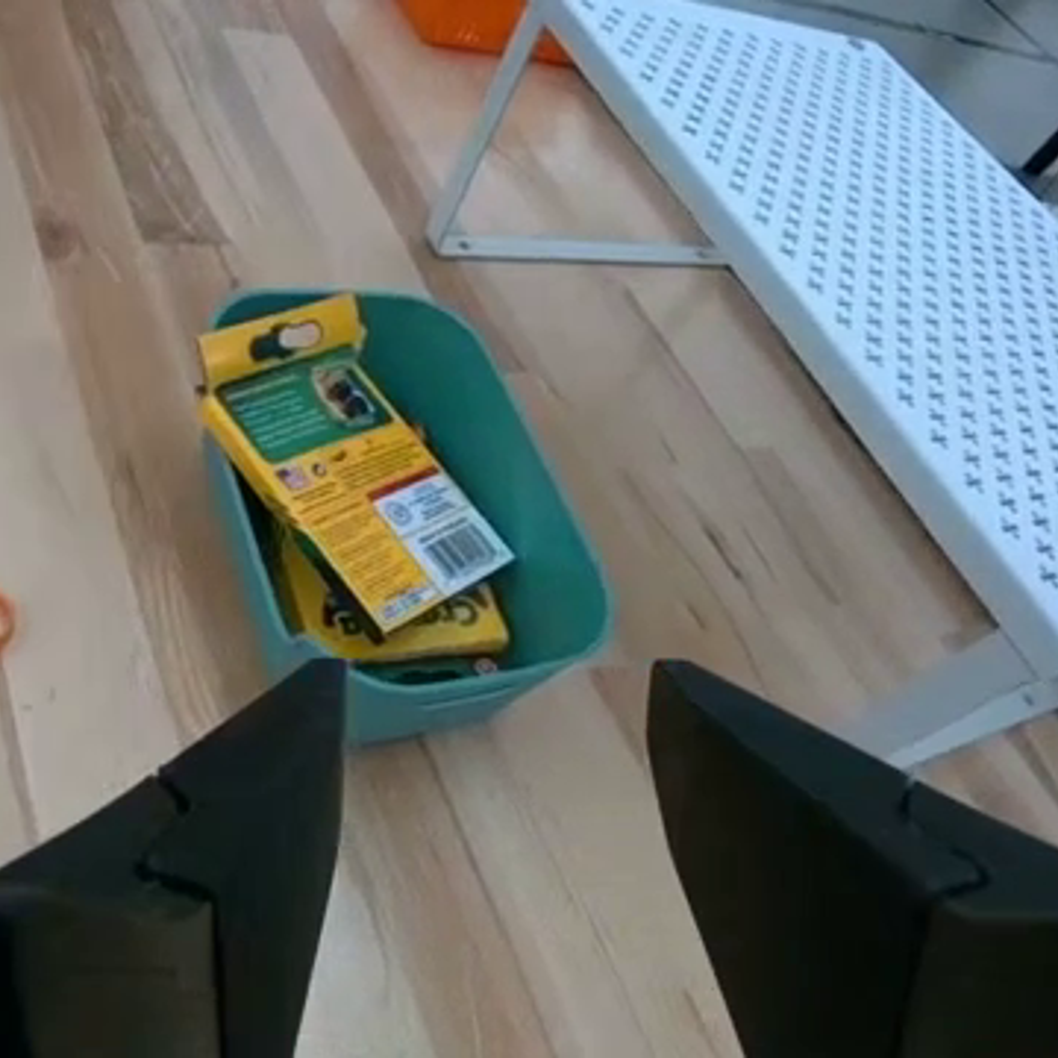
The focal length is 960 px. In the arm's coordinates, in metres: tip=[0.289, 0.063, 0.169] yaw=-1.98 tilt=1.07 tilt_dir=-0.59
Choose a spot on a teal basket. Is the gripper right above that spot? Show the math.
Teal basket: pixel (424, 351)
Where the gripper would land: (216, 1039)
Error right in the picture ~ 0.040 m
Error up in the picture ~ 0.228 m
Picture right, in the arm's axes = (cos(yaw), sin(yaw)) = (cos(-1.98), sin(-1.98)) = (-0.398, -0.917)
Picture up, in the arm's axes = (-sin(yaw), cos(yaw)) = (0.917, -0.398)
Move = error right * picture right + error up * picture up = 0.040 * (-0.398, -0.917) + 0.228 * (0.917, -0.398) = (0.193, -0.127) m
Target = tip + move = (0.289, 0.063) + (0.193, -0.127) = (0.482, -0.064) m
Length of the move = sqrt(0.193**2 + (-0.127)**2) = 0.231 m
Lined up (within 0.02 m)? 0.231 >= 0.02, so no
